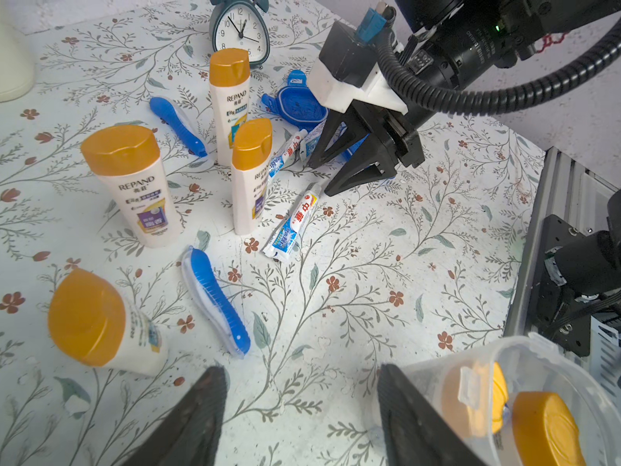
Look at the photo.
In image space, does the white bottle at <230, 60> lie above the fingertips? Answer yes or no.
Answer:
Yes.
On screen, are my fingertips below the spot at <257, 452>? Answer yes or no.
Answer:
No.
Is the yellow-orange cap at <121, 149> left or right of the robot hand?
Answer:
Left, as far as I can tell.
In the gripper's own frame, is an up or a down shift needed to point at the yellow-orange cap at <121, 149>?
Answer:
The gripper should go up.
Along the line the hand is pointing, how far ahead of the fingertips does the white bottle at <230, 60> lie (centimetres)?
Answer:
The white bottle at <230, 60> is 20.7 cm ahead.
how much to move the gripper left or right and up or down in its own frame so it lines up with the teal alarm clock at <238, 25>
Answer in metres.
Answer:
Move the gripper 0.101 m left and 0.166 m up.
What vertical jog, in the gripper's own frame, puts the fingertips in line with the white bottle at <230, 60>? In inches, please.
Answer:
For the arm to point straight at the white bottle at <230, 60>, its up/down shift in the gripper frame is 4.3 in up.
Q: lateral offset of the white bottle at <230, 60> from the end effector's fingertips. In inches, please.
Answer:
Close to 2.7 in left.
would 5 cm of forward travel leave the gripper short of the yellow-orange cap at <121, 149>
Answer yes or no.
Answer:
yes
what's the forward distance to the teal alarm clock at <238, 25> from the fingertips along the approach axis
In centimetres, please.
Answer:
Around 39.7 cm to go.
